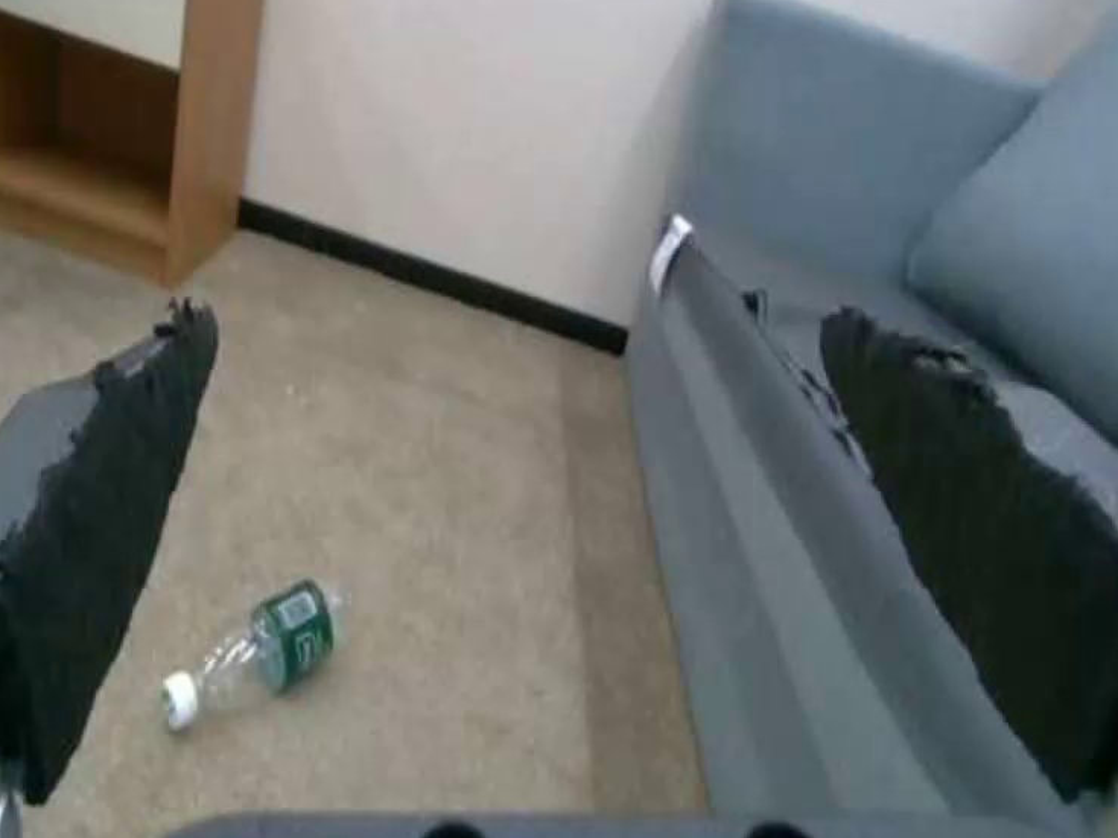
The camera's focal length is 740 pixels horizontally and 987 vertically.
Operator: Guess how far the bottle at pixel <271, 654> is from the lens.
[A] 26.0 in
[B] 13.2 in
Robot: A
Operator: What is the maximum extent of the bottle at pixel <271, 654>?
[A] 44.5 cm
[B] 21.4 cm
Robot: B
